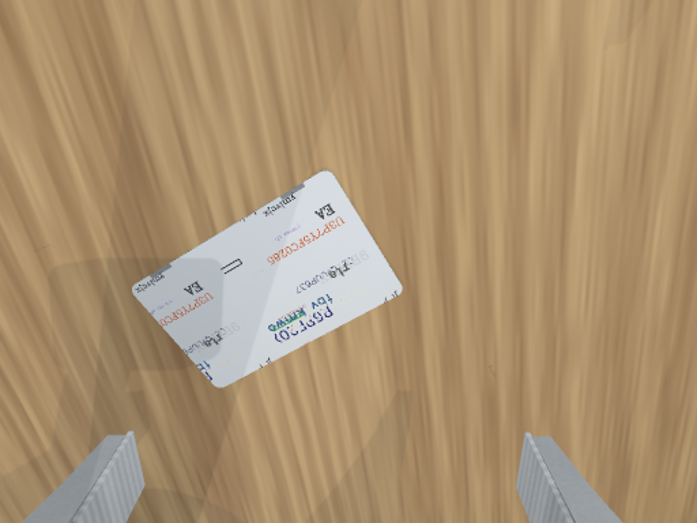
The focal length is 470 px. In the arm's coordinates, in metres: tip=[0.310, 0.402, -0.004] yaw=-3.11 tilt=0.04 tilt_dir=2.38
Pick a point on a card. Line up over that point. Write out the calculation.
Card: at (270, 282)
Where the gripper would land: (332, 307)
Offset right in the image ≈ -0.023 m
Offset up in the image ≈ 0.011 m
Image right, in the arm's axes = (cos(yaw), sin(yaw)) = (cos(-3.11), sin(-3.11)) = (-1.000, -0.032)
Image up, in the arm's axes = (-sin(yaw), cos(yaw)) = (0.032, -1.000)
Move = offset right × image right + offset up × image up = -0.023 × (-1.000, -0.032) + 0.011 × (0.032, -1.000) = (0.023, -0.010) m
New position = tip + move = (0.310, 0.402) + (0.023, -0.010) = (0.333, 0.392) m
Length of the move = √(0.023² + (-0.010)²) = 0.025 m
Already lined up (within 0.02 m)? 0.025 ≥ 0.02, so no
